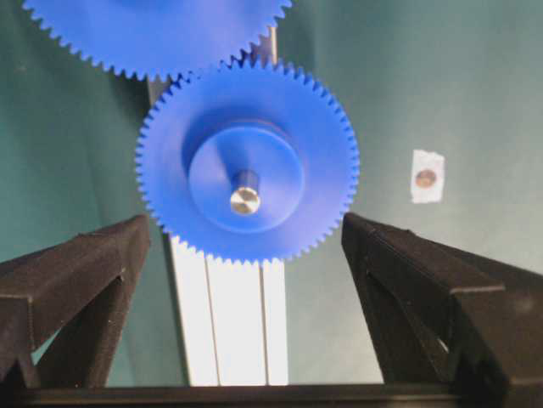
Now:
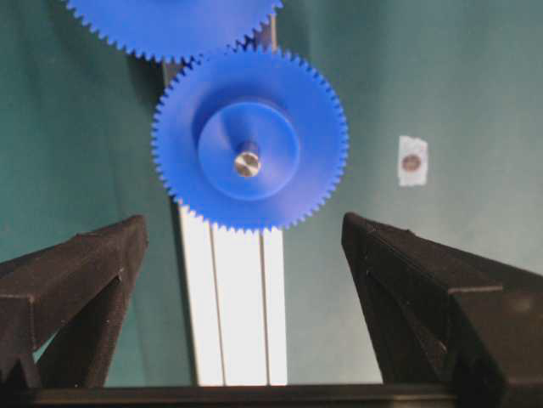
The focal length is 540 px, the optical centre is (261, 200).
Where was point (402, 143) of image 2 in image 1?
[416, 157]
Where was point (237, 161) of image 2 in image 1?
[233, 198]
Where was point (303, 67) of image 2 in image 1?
[308, 86]
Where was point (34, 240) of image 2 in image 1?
hidden
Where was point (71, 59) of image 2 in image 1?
[44, 72]
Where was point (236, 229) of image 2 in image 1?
[233, 261]
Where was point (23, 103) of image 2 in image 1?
out of view
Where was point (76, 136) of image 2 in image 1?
[53, 155]
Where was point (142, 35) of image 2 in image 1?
[120, 51]
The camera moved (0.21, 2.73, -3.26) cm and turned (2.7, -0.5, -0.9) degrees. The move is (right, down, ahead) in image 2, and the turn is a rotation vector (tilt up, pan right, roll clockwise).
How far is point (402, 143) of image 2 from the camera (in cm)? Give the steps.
Match in image 1: (416, 157)
Lens distortion: small
Without the rotation = (416, 157) rotated by (-2.7, 0.5, 0.9) degrees = (421, 185)
Shift in y = 185 - 143 = 42 px
Pixels from centre = 185 - 200 = -15 px
Depth = (focal length × move down - pixels from centre × move ahead) / shift = (540 × 2.73 - (-15) × (-3.26)) / 42 = (1474.2 - 48.9) / 42 = 1425.3 / 42 = 33.9 cm
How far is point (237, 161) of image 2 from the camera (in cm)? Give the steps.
Match in image 1: (233, 198)
Lens distortion: small
Without the rotation = (233, 198) rotated by (-2.7, 0.5, 0.9) degrees = (238, 223)
Shift in y = 223 - 161 = 62 px
Pixels from centre = 223 - 200 = 23 px
Depth = (focal length × move down - pixels from centre × move ahead) / shift = (540 × 2.73 - 23 × (-3.26)) / 62 = (1474.2 - (-74.98)) / 62 = 1549.18 / 62 = 25.0 cm
